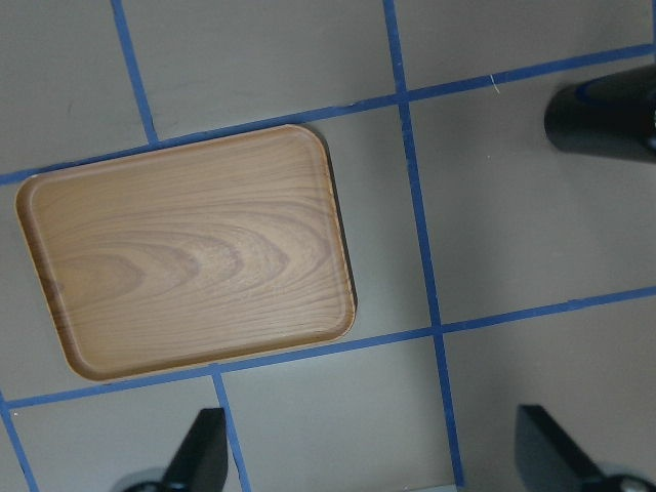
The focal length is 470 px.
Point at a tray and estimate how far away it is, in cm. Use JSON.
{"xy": [197, 253], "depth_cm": 48.0}
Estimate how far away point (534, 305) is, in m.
0.495
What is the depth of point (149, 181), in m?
0.463
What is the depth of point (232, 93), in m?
0.446
